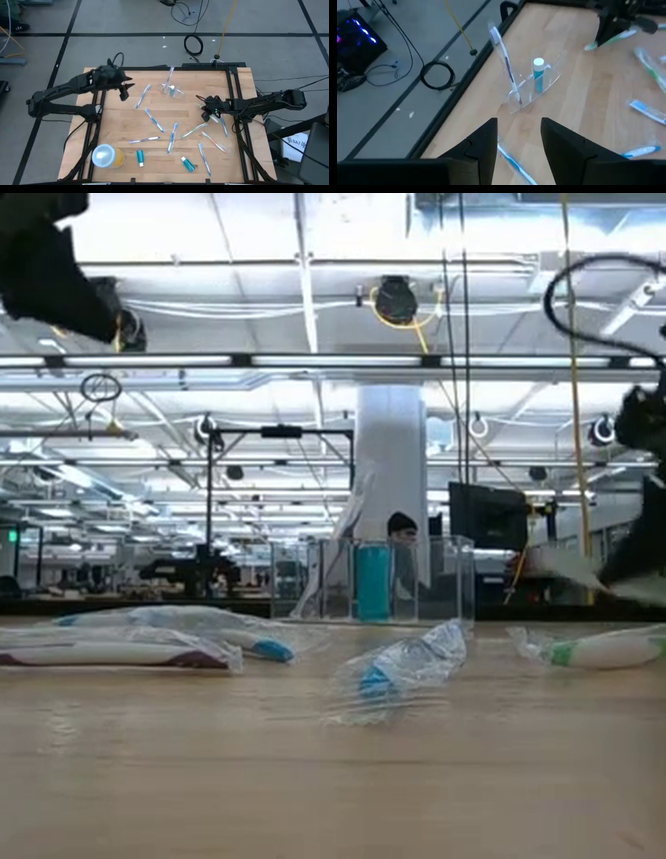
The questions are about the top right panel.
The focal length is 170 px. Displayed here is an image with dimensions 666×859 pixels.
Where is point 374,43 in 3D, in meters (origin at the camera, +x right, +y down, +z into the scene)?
(-1.544, -0.606, 1.984)

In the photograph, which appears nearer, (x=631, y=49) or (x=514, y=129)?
(x=514, y=129)

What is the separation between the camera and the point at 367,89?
5.660 feet

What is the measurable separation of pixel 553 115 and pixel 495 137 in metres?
0.316

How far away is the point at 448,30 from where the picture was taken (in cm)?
214.2

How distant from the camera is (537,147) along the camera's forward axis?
1.145 ft

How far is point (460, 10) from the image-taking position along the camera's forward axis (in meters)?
2.384

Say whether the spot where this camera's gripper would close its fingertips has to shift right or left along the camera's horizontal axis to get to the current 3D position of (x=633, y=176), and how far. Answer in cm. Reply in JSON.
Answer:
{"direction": "right", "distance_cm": 2.1}

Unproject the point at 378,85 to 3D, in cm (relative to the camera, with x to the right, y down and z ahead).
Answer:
(-130.5, -9.1, 173.4)

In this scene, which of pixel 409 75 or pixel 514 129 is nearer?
pixel 514 129

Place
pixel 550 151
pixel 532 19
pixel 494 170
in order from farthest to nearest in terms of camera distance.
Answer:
pixel 532 19
pixel 494 170
pixel 550 151

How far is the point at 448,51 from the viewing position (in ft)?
6.223

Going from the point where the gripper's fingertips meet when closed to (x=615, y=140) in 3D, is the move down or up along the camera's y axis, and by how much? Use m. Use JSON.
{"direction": "down", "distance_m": 0.074}

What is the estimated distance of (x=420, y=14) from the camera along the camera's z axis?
2469 mm

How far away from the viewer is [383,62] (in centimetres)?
193.6

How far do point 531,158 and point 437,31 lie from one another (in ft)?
7.378

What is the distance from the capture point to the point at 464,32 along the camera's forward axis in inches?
80.86

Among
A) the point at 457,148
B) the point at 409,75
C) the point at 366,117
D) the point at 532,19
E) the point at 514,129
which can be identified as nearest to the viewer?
the point at 457,148

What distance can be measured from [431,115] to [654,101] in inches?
56.42

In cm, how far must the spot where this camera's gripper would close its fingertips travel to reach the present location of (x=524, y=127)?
27.6

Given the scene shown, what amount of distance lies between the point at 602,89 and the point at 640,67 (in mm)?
125

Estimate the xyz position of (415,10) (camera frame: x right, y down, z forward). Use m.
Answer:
(-1.365, -1.306, 2.572)

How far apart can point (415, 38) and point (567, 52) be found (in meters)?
2.212

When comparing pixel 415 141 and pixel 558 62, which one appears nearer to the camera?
pixel 558 62

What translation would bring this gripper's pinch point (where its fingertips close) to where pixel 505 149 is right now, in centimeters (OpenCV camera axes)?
(-0.5, 9.9, 24.6)

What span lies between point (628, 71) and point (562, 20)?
27.3 cm

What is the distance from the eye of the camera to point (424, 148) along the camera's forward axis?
377 mm
